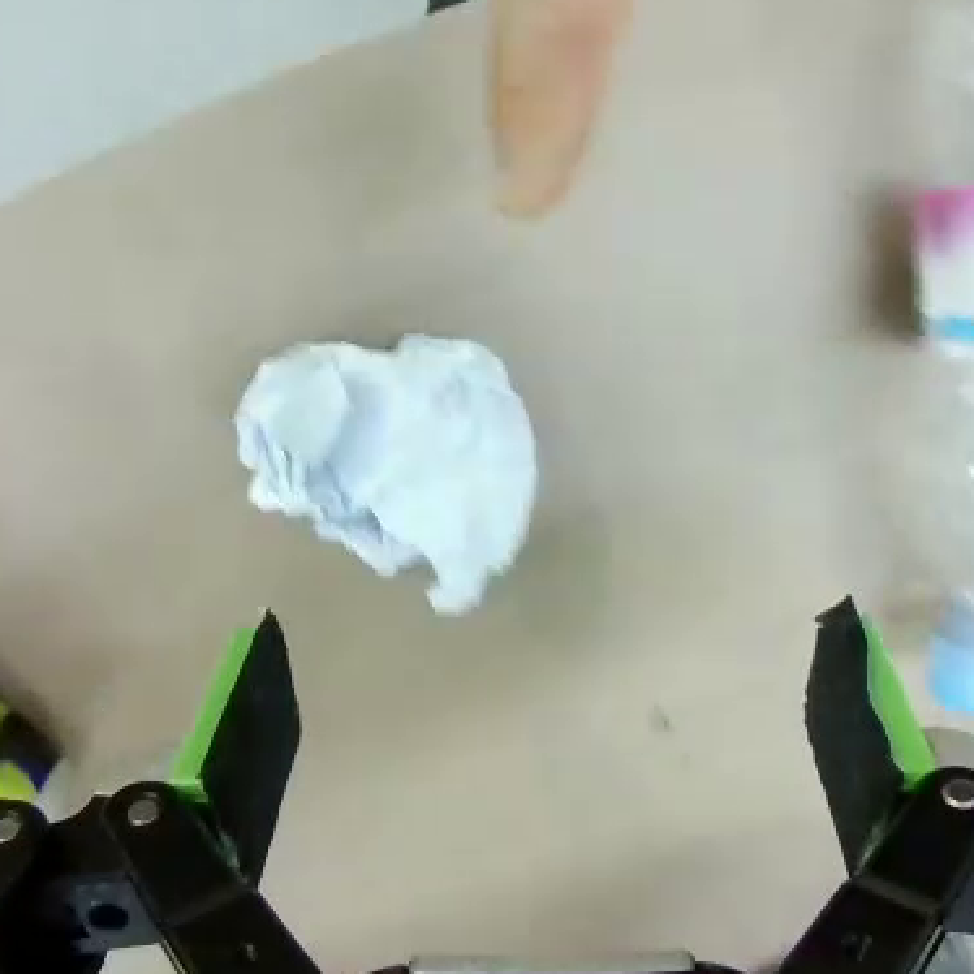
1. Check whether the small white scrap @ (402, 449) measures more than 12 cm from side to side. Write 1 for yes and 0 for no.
0
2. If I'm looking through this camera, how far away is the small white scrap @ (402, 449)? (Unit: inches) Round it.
Close to 7 in.
